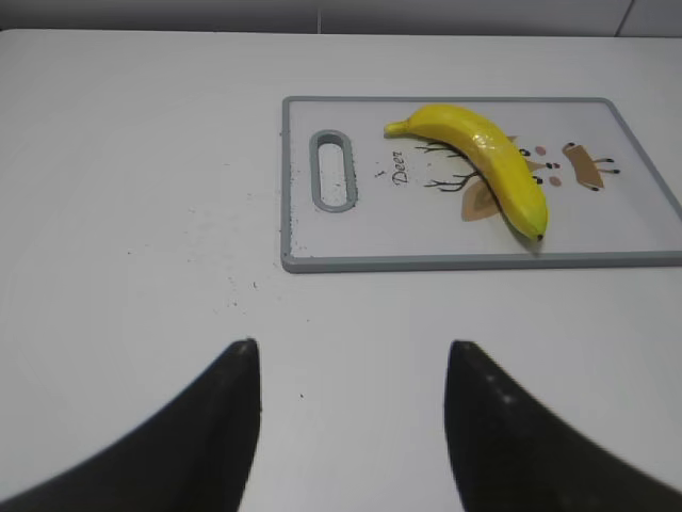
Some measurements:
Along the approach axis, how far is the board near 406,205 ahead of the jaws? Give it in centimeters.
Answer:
Roughly 34.6 centimeters
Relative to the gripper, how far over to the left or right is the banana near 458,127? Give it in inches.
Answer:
4.1 inches right
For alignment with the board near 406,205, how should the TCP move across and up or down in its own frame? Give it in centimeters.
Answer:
5.2 centimeters right, then 6.0 centimeters down
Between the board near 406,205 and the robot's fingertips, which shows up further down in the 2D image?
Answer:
The robot's fingertips
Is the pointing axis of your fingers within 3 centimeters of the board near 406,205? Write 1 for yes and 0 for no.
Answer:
0
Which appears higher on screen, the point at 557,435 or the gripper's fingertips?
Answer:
The gripper's fingertips
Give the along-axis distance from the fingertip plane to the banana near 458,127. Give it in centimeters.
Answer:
Roughly 39.9 centimeters
